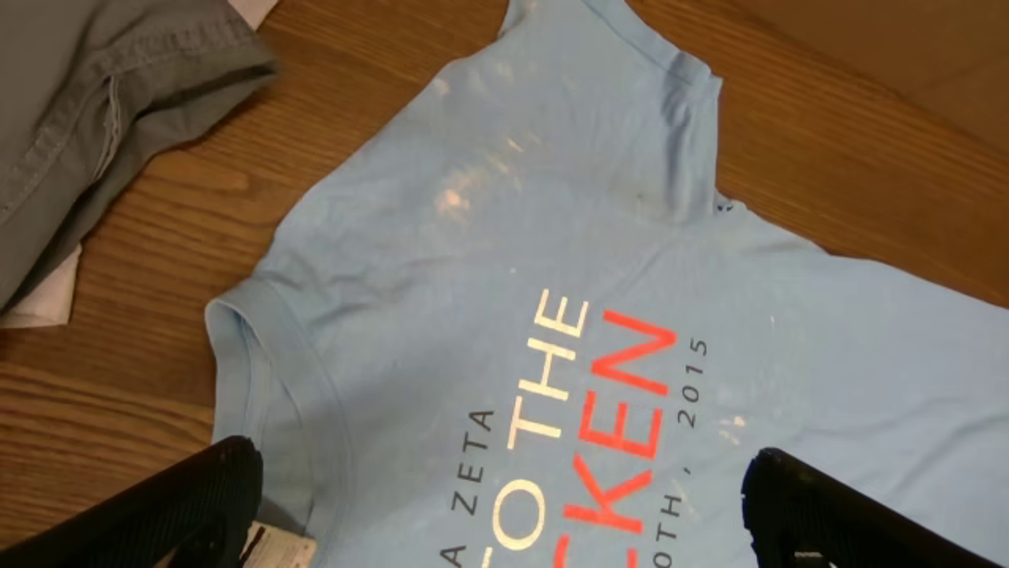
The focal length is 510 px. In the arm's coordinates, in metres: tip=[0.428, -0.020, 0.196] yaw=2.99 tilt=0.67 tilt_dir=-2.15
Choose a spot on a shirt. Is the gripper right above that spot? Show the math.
Shirt: pixel (527, 333)
Spot straight below the gripper: (390, 393)
Gap right in the picture ≈ 0.081 m
Gap up in the picture ≈ 0.036 m
Picture right, in the arm's axes = (cos(yaw), sin(yaw)) = (cos(2.99), sin(2.99)) = (-0.989, 0.151)
Picture up, in the arm's axes = (-sin(yaw), cos(yaw)) = (-0.151, -0.989)
Move = gap right × picture right + gap up × picture up = 0.081 × (-0.989, 0.151) + 0.036 × (-0.151, -0.989) = (-0.086, -0.023) m
Goal = tip + move = (0.428, -0.020) + (-0.086, -0.023) = (0.342, -0.043) m
Distance to move = √((-0.086)² + (-0.023)²) = 0.089 m
Lined up (within 0.02 m)? 0.089 ≥ 0.02, so no
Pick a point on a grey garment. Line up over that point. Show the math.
Grey garment: pixel (128, 71)
Spot straight below the gripper: (390, 393)
Gap right in the picture ≈ -0.119 m
Gap up in the picture ≈ 0.137 m
Picture right, in the arm's axes = (cos(yaw), sin(yaw)) = (cos(2.99), sin(2.99)) = (-0.989, 0.151)
Picture up, in the arm's axes = (-sin(yaw), cos(yaw)) = (-0.151, -0.989)
Move = gap right × picture right + gap up × picture up = -0.119 × (-0.989, 0.151) + 0.137 × (-0.151, -0.989) = (0.097, -0.153) m
Goal = tip + move = (0.428, -0.020) + (0.097, -0.153) = (0.525, -0.173) m
Distance to move = √(0.097² + (-0.153)²) = 0.181 m
Lined up before the move (within 0.02 m)? 0.181 ≥ 0.02, so no
